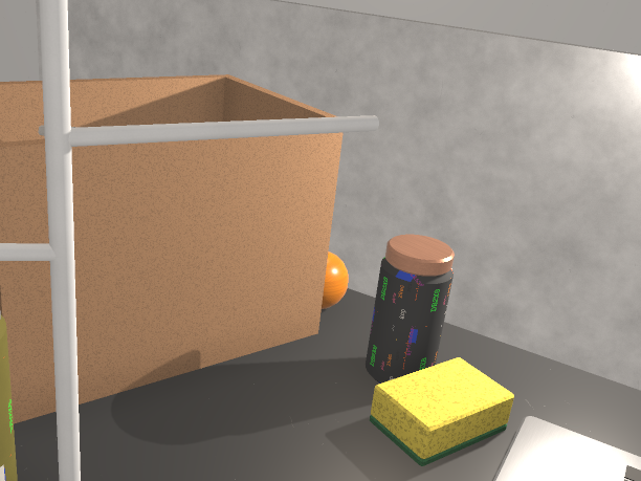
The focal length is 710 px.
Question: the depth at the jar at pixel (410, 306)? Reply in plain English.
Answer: Somewhere near 0.601 meters.

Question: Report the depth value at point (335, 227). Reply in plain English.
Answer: Close to 1.177 meters.

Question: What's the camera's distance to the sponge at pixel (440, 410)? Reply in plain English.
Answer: Maybe 0.558 meters.

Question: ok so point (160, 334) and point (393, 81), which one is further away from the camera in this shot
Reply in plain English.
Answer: It would be point (393, 81).

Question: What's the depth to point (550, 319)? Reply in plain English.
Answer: Approximately 1.042 meters.

